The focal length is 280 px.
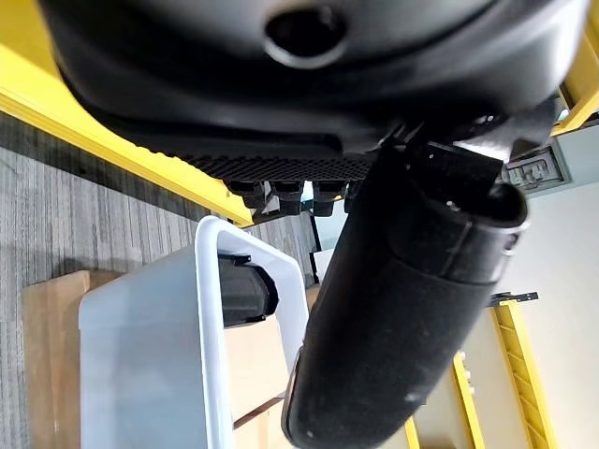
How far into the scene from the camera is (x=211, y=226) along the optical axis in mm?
416

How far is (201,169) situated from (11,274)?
69.9 centimetres

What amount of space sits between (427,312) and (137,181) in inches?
39.80

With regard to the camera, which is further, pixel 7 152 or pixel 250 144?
pixel 7 152

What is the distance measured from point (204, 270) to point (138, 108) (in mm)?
363

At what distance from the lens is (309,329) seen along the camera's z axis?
3.40 inches

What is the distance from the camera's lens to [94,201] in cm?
72.7

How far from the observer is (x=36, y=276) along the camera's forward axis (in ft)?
1.840

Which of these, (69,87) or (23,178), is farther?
(23,178)

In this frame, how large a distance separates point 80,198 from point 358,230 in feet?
2.813

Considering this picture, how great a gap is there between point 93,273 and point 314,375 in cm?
60.0

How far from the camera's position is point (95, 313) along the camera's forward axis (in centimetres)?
47.8

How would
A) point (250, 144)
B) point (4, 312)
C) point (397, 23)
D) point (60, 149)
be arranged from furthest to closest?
point (60, 149)
point (4, 312)
point (250, 144)
point (397, 23)

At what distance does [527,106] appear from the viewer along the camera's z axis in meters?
0.049

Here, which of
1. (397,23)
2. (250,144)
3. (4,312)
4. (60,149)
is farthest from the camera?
(60,149)

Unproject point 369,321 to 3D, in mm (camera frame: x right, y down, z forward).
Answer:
(14, 21, 68)

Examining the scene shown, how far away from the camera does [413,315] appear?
0.063 m

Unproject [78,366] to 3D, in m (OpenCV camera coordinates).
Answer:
(-0.407, 0.227, 0.491)

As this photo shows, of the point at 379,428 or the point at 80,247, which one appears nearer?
the point at 379,428

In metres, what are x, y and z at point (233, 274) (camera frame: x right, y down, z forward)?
(-0.147, 0.072, 0.529)

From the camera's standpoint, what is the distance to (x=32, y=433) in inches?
19.11

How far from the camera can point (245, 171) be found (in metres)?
0.078

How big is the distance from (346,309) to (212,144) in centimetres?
5.0
